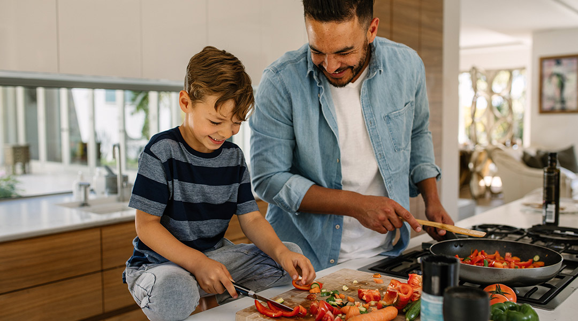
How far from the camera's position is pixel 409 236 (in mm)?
1715

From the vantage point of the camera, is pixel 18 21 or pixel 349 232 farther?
pixel 18 21

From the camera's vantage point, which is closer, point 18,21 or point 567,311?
point 567,311

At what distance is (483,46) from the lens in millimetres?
10547

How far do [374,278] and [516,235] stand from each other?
88 centimetres

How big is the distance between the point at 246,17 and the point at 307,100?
1887 millimetres

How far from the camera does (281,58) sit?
169 centimetres

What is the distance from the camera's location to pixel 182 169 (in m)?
1.33

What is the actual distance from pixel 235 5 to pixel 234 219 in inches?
54.8

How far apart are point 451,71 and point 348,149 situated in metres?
3.49

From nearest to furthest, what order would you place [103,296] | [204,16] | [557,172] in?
[557,172] → [103,296] → [204,16]

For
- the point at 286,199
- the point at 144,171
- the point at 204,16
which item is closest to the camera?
the point at 144,171

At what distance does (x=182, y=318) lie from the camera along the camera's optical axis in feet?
3.51

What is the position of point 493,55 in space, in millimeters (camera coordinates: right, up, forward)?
(4496, 2298, 10906)

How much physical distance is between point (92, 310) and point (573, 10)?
753 centimetres

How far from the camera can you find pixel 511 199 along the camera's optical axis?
22.5ft

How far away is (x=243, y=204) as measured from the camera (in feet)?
4.79

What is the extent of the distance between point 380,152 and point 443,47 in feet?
11.0

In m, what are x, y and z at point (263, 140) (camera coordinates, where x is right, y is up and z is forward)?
(-0.08, 0.06, 1.60)

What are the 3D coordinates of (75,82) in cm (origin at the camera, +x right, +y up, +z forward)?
(-127, 46, 295)

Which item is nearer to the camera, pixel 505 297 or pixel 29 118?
pixel 505 297

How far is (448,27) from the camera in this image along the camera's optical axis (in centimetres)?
473

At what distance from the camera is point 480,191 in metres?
8.42
